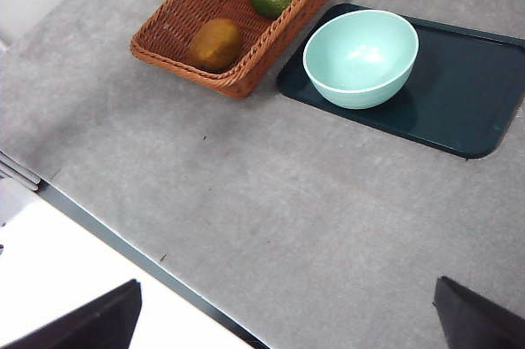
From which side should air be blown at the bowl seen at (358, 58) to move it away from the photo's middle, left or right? left
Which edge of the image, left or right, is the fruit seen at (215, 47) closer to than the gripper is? left
